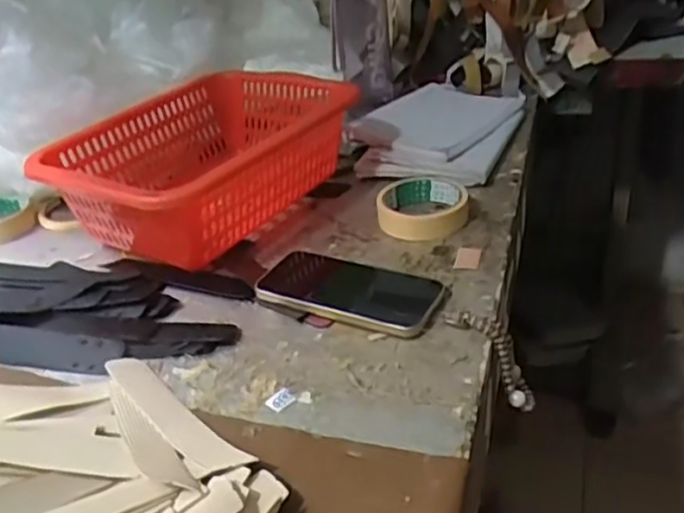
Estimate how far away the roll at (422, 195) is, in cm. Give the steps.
Edges: (376, 209), (469, 209)
Actual size across the line of sight ≈ 9.7 cm
Size in pixels = 469 - 376 = 93 px
Focal length ≈ 690 px
Distance = focal length · actual size / size in pixels = 690 · 9.7 / 93 = 72.0 cm
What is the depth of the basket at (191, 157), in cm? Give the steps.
Edges: (77, 218), (360, 92)
Actual size across the line of sight ≈ 33.7 cm
Size in pixels = √((360 - 77)² + (218 - 92)²) = 310 px
Distance = focal length · actual size / size in pixels = 690 · 33.7 / 310 = 75.0 cm
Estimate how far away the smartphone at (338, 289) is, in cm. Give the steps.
Edges: (265, 274), (433, 312)
Actual size across the line of sight ≈ 15.1 cm
Size in pixels = √((433 - 265)² + (312 - 274)²) = 172 px
Distance = focal length · actual size / size in pixels = 690 · 15.1 / 172 = 60.6 cm
